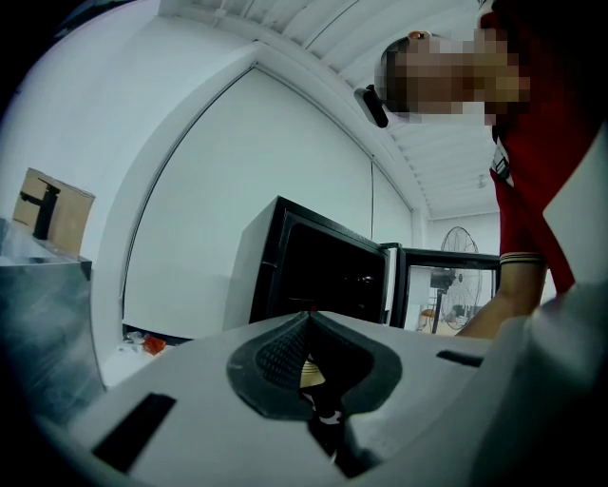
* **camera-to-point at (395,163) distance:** 73.2 inches
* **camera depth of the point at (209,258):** 25.5 inches
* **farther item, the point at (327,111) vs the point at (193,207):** The point at (327,111)
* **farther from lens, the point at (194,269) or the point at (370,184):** The point at (370,184)
